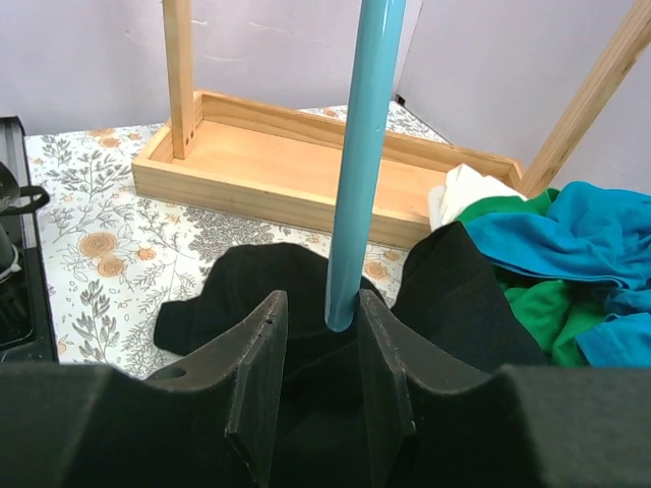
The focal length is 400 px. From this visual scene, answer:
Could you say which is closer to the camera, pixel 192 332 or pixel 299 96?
pixel 192 332

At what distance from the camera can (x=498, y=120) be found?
74.2cm

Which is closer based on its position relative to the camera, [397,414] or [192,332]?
[397,414]

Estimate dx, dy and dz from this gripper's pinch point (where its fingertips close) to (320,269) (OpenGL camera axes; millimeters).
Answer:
(-3, 1, -191)

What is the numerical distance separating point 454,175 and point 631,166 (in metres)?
0.298

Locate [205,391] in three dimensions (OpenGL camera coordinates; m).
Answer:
(-0.016, -0.019, -0.052)

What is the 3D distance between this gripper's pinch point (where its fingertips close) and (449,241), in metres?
0.099

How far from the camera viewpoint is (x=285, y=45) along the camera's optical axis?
73.1cm

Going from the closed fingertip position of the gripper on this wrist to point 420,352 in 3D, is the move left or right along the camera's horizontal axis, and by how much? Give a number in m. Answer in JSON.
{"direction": "right", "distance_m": 0.022}

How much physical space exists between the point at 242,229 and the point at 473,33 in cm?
58.5

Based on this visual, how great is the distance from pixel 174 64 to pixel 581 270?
0.501 meters

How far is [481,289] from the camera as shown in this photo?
20.3 cm

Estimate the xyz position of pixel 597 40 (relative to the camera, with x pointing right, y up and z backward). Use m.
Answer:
(0.400, 0.307, -0.582)

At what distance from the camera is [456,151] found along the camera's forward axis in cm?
68.2

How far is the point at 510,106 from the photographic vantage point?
28.19 inches

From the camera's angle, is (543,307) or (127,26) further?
(127,26)

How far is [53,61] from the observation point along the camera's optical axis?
567 millimetres

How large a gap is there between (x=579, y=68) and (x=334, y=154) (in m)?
0.402

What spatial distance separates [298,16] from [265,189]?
0.398m

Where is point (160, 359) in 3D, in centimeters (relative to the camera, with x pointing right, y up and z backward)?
(-15.7, -10.5, -37.6)

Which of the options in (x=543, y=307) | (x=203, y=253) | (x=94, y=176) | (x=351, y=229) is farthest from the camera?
(x=94, y=176)

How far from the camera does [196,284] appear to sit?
445 mm

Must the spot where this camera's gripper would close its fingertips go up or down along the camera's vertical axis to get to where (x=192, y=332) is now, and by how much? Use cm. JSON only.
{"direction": "down", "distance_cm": 5.2}

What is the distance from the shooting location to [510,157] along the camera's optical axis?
74.0 centimetres

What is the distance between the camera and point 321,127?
0.676 meters

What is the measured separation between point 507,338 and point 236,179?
39.2 cm

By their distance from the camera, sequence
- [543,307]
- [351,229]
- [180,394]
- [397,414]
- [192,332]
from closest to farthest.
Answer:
[180,394] < [397,414] < [351,229] < [543,307] < [192,332]
